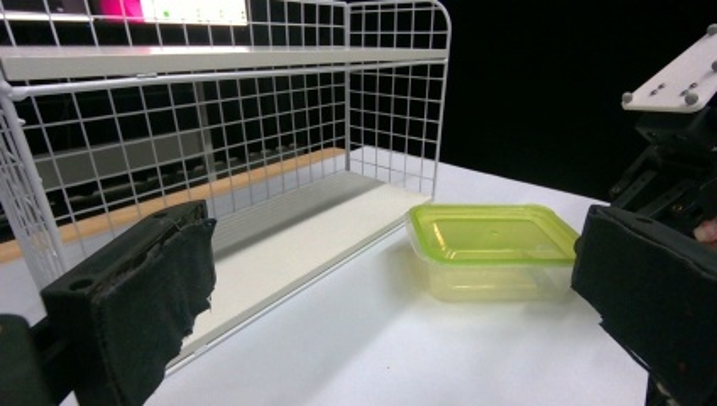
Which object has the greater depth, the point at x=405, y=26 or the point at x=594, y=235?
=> the point at x=405, y=26
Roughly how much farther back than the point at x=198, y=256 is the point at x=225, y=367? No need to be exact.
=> Depth difference is 172mm.
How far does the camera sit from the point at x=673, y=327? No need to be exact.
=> About 65mm from the camera.
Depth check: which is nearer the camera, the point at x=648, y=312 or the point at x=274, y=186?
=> The point at x=648, y=312.
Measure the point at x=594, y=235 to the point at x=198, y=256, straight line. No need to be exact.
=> Around 89mm.
